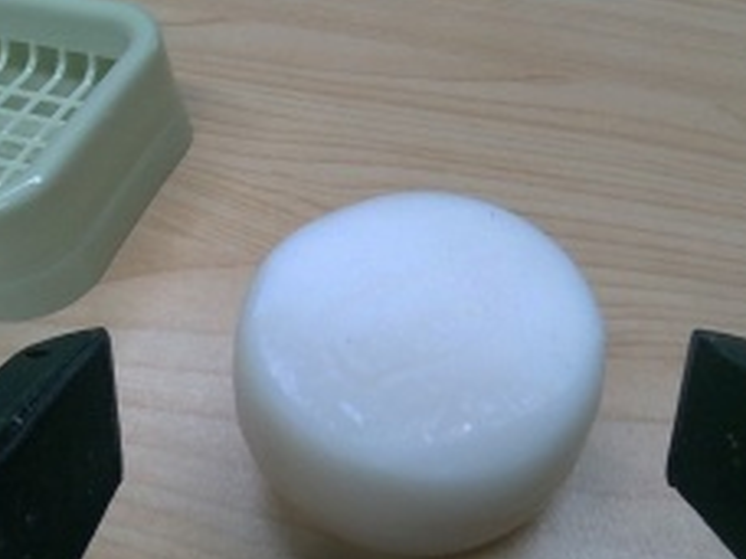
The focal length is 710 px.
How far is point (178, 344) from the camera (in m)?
0.165
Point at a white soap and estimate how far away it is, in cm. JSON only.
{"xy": [420, 371], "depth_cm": 11.4}
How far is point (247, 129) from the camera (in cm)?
20.8
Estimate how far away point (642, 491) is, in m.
0.141
